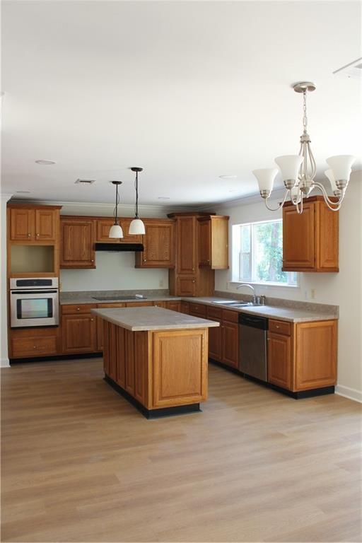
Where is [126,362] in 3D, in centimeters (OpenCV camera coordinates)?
(-57, 96, 486)

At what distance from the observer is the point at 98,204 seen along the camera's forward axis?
7594 mm

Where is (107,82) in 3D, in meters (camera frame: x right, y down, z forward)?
(-0.39, -1.01, 2.45)

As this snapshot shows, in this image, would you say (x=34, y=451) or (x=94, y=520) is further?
(x=34, y=451)

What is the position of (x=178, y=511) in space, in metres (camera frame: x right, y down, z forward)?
(-0.01, 1.41, 2.69)

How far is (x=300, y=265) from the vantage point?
5.15 meters

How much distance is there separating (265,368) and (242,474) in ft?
7.31

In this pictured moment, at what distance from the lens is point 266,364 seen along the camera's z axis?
529 centimetres

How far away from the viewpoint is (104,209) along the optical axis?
7.66 m

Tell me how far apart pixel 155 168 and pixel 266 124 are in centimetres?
175

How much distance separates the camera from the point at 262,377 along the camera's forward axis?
5355 mm

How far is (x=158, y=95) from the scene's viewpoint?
8.70ft

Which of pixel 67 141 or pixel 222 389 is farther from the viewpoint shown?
pixel 222 389

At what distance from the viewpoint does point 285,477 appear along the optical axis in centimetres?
311

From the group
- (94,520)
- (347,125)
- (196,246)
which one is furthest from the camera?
(196,246)

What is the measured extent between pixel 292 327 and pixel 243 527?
2.60 metres

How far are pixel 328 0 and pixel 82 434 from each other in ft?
11.6

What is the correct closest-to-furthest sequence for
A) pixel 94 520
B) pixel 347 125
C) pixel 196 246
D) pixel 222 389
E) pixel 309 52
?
pixel 309 52 < pixel 94 520 < pixel 347 125 < pixel 222 389 < pixel 196 246

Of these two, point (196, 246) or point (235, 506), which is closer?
point (235, 506)

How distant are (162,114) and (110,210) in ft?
15.9

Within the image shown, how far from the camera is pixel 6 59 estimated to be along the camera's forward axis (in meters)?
2.17

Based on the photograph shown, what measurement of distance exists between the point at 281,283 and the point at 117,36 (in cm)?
468

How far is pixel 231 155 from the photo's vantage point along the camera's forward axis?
4.19 m
